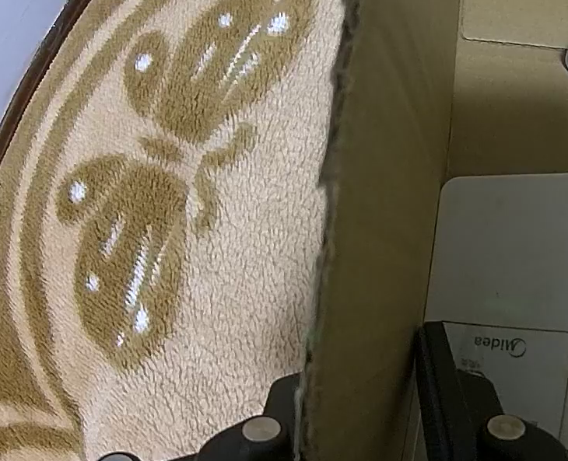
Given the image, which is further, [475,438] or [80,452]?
[80,452]

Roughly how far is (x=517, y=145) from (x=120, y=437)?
0.670 ft

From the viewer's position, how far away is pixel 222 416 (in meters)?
0.177

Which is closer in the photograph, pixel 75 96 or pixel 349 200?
pixel 349 200

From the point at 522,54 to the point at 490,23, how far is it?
17 millimetres

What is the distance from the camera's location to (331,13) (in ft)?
0.643

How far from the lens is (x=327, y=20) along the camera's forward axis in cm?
19.6

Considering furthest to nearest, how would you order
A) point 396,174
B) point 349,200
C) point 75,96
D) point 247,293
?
point 75,96 > point 247,293 > point 396,174 > point 349,200

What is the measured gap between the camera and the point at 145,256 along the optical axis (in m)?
0.211

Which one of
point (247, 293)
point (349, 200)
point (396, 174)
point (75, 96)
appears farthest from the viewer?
point (75, 96)

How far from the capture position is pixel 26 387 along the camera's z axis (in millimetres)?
237

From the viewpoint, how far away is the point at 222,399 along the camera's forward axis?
179 millimetres

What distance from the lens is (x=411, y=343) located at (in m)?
0.110

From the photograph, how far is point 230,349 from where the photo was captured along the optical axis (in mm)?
182

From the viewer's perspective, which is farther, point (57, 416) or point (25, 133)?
point (25, 133)

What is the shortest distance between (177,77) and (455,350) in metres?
0.183

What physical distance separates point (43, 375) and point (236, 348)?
0.131 m

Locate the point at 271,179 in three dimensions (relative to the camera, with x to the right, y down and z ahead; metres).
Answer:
(-0.005, -0.020, 0.190)

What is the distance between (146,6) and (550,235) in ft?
0.817

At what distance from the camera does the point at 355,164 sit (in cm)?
6.1

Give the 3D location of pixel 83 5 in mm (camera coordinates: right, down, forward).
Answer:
(-484, -499, 954)

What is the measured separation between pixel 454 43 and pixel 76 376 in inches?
8.82

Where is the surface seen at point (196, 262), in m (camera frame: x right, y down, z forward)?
(-0.036, 0.013, 0.197)
